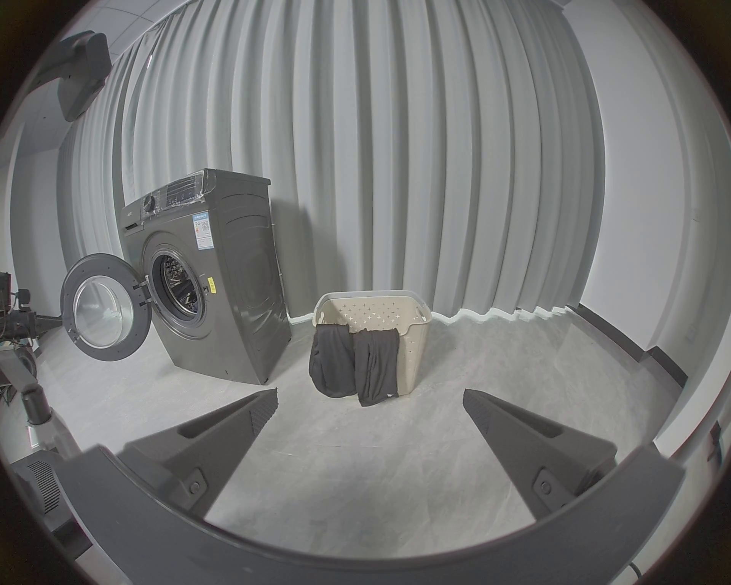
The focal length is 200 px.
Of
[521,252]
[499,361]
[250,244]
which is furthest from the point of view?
[521,252]

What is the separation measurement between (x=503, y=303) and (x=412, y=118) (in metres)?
1.283

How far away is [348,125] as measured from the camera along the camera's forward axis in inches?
31.27

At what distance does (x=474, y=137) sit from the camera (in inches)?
31.16

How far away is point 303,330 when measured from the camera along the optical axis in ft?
3.830

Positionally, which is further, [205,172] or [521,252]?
[521,252]

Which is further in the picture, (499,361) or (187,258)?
(499,361)

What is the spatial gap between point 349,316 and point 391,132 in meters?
0.892

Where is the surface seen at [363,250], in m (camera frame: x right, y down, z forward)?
(-0.015, -0.224, 1.064)

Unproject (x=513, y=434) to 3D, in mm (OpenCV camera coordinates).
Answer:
(57, 56, 55)

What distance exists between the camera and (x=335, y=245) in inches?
44.14

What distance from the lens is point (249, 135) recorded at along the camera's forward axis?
808mm

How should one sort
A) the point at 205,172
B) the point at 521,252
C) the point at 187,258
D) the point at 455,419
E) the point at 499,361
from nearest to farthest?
the point at 205,172
the point at 187,258
the point at 455,419
the point at 499,361
the point at 521,252

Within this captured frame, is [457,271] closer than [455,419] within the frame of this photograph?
No

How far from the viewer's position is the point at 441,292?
3.922 ft

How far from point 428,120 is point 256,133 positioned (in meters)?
0.926

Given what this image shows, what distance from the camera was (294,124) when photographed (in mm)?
824

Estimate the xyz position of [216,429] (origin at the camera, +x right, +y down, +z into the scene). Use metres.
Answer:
(-0.053, 0.048, 0.050)

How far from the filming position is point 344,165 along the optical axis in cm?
90.5

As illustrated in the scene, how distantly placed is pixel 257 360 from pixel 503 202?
1456 millimetres

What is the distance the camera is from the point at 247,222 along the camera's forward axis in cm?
65.2

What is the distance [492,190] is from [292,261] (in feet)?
3.985

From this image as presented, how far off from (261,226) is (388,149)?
0.696 meters
